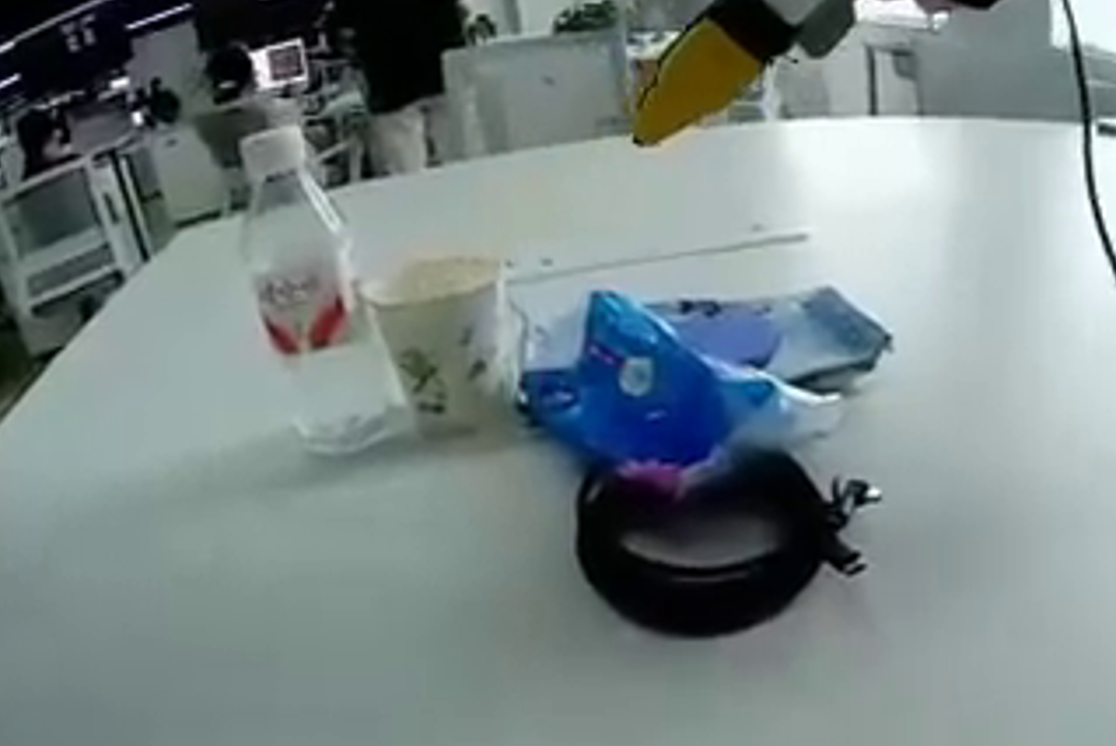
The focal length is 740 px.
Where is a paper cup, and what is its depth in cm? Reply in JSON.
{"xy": [442, 337], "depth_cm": 36.6}
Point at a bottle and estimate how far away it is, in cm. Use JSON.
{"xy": [299, 295], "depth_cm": 34.9}
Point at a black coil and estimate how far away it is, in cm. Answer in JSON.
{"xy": [701, 541], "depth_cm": 29.2}
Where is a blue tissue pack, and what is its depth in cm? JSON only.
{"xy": [634, 387], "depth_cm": 34.7}
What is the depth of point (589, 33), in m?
1.533
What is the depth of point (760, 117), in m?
2.525
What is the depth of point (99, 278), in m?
2.548
